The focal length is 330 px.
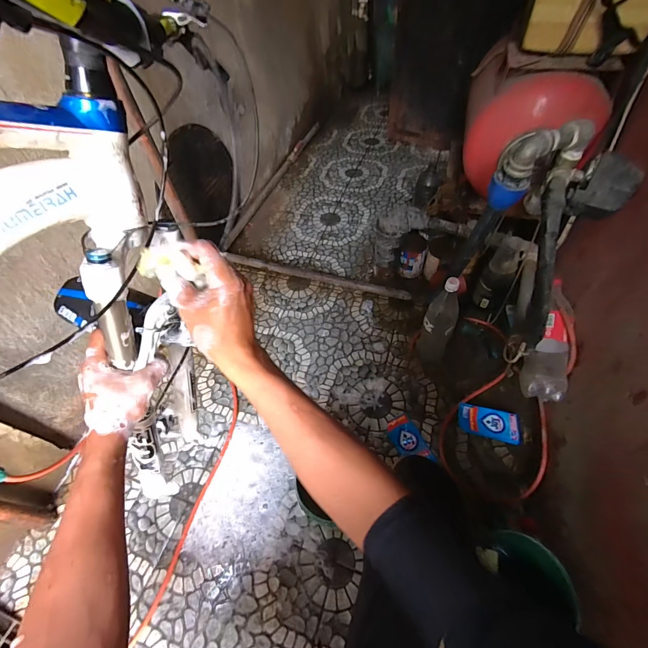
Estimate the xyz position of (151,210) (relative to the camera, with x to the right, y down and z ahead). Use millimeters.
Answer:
(-464, -305, 883)

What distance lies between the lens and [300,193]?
1.60 m

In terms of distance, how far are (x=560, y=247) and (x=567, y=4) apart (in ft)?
1.71

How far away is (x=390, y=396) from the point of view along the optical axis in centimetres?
97.2

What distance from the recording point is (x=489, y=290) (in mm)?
1025

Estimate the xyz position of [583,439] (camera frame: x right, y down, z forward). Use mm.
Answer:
(518, 230, 655)

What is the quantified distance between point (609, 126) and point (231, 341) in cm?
92.0

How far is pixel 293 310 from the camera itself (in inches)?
46.92

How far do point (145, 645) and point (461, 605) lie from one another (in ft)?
2.58

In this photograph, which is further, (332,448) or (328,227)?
(328,227)

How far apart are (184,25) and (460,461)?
3.353 feet

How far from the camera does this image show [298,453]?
1.177 ft

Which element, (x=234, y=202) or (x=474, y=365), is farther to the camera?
(x=234, y=202)

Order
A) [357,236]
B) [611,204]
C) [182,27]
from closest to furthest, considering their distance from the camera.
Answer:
1. [182,27]
2. [611,204]
3. [357,236]

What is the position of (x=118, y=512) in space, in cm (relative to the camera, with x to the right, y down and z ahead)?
(-21.7, 19.8, 34.6)

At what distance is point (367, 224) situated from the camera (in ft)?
4.74

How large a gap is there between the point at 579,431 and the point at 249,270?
113.7 centimetres

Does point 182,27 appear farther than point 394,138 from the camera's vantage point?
No

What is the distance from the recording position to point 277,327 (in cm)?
115.8

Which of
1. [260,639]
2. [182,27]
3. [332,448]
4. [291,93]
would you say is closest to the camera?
[332,448]

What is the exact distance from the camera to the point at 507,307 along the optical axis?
1.06 m

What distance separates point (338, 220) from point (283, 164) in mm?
535

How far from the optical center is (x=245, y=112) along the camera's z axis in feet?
4.50
